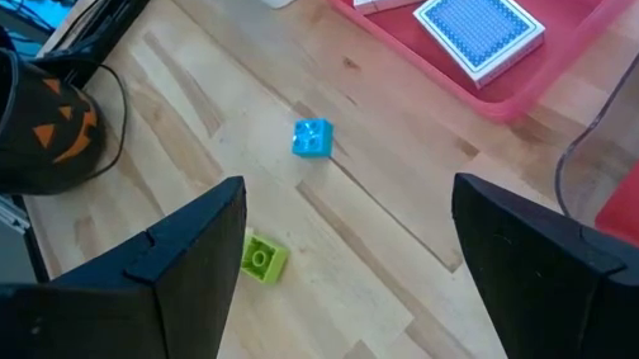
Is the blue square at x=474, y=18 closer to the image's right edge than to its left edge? yes
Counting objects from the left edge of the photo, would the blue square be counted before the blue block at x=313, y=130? no
